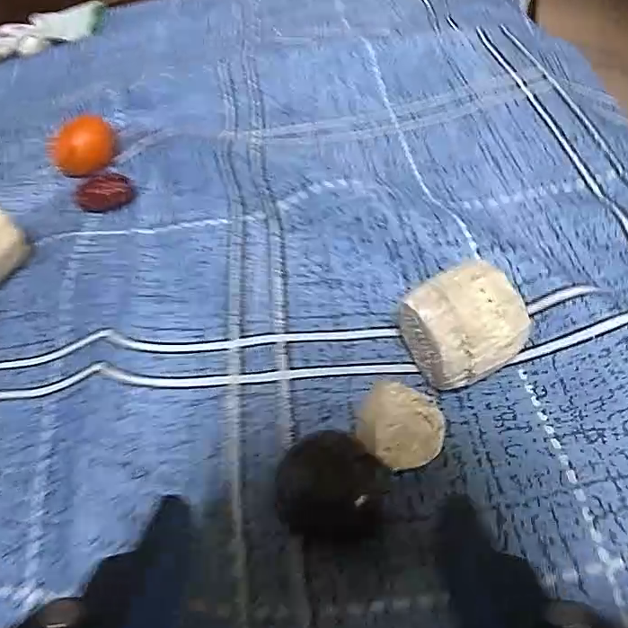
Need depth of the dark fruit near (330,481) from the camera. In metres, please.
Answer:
Depth: 0.127 metres.
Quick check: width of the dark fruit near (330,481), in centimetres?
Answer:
Something like 2.7 centimetres.
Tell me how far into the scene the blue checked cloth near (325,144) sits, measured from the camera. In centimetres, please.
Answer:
It's 25.2 centimetres away.
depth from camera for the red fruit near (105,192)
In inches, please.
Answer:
I'd estimate 9.3 inches.
